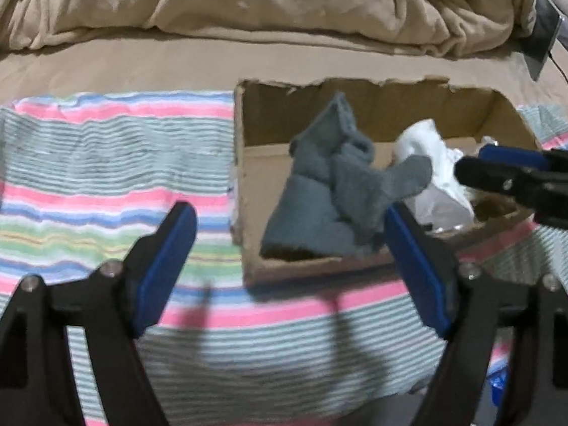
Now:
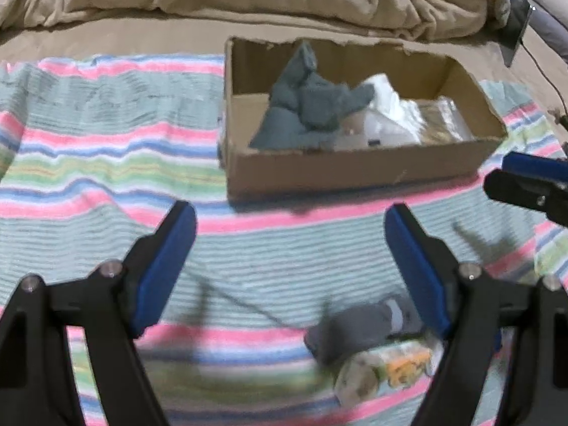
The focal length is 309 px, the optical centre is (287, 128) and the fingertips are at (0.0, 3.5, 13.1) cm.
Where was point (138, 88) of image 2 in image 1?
[130, 139]
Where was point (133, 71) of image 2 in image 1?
[123, 116]
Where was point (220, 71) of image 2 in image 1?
[228, 117]
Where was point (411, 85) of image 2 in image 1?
[452, 122]
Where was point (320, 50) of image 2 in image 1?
[354, 96]
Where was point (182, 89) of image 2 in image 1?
[183, 140]
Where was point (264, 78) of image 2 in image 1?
[283, 127]
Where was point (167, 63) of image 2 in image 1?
[163, 104]
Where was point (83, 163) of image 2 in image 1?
[71, 235]
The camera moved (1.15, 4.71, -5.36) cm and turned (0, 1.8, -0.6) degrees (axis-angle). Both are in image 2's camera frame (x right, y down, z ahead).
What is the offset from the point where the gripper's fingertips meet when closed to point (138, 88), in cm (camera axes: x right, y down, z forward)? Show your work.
Match in image 1: (130, 139)
Lens distortion: too large to triangulate
Estimated depth ≈ 27.9 cm
Right of the camera ≈ -14.8 cm
Down from the camera ≈ -4.0 cm
Offset = (right, down, depth) - fingertips = (-14.8, -4.0, 27.9) - (0.0, 3.5, 13.1) = (-14.8, -7.5, 14.8) cm
Would closing now pinch that exact spot? no
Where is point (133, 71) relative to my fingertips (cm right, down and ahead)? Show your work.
Match in image 1: (123, 116)
Lens distortion: too large to triangulate
Estimated depth ≈ 28.6 cm
Right of the camera ≈ -15.9 cm
Down from the camera ≈ -5.8 cm
Offset = (right, down, depth) - fingertips = (-15.9, -5.8, 28.6) - (0.0, 3.5, 13.1) = (-15.9, -9.3, 15.5) cm
Would closing now pinch that exact spot? no
